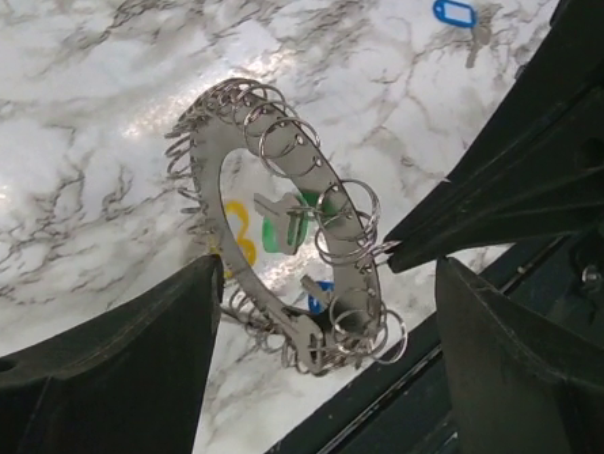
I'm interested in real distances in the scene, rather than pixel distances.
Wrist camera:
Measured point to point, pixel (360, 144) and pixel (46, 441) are 37.5 centimeters apart.
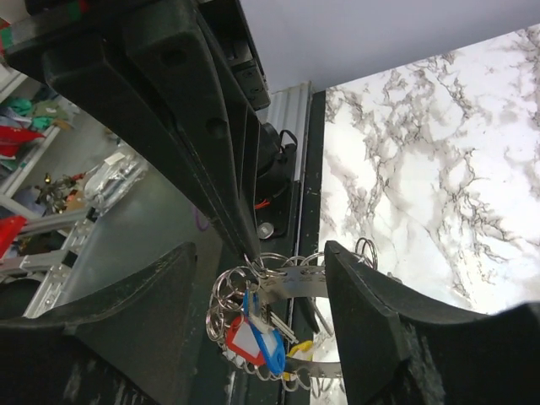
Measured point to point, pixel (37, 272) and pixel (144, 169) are 33.4 centimeters apart.
